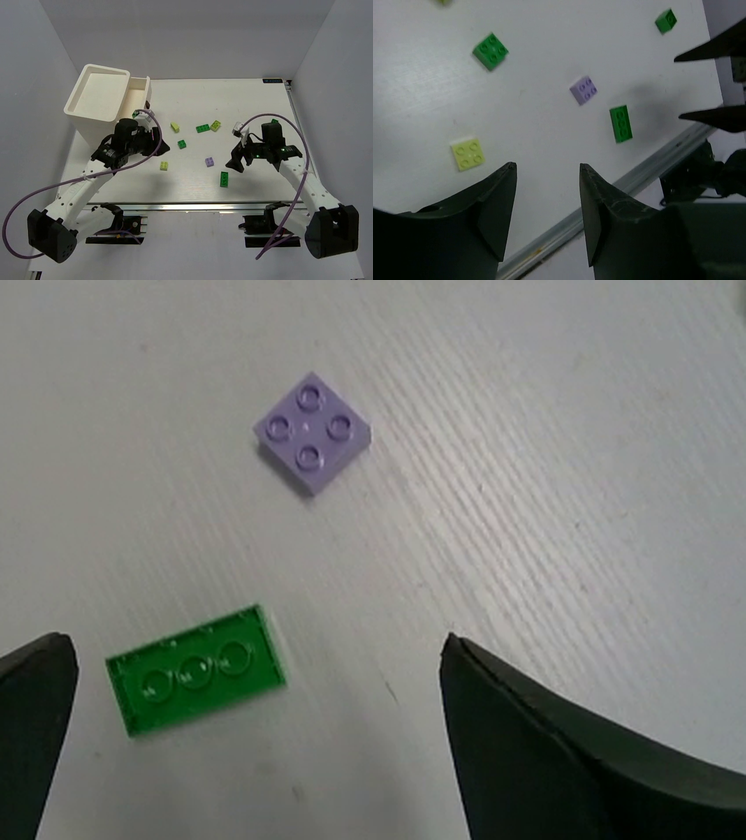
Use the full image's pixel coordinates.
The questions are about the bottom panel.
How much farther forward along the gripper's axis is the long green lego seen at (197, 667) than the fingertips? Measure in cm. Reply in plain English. The fingertips would draw even with the long green lego seen at (197, 667) after a forward move of 6 cm.
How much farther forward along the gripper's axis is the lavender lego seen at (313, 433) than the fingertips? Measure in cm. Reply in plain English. The fingertips would draw even with the lavender lego seen at (313, 433) after a forward move of 12 cm.
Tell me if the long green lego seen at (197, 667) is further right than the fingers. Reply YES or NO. NO
